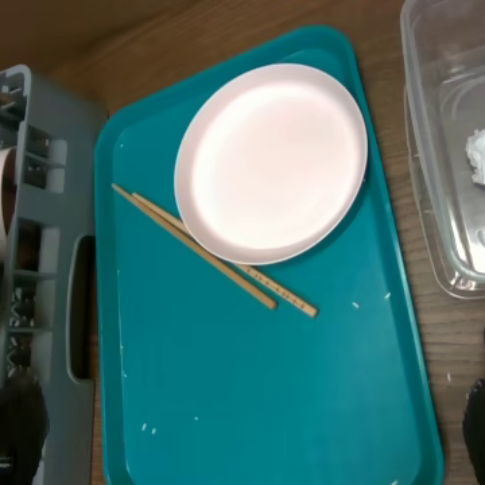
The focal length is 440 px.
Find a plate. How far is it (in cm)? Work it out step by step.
Position in the image: (274, 148)
Opposite edges: (210, 250), (332, 76)
Apparent size = √((332 − 210)² + (250 − 76)²) = 213 px
Physical size ≈ 18.6 cm
Distance from the camera = focal length × physical size ÷ apparent size = 440 × 18.6 ÷ 213 = 38.4 cm
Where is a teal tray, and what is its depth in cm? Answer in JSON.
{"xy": [262, 396], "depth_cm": 36.8}
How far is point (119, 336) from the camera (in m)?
0.449
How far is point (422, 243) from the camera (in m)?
0.336
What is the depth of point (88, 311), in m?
0.470
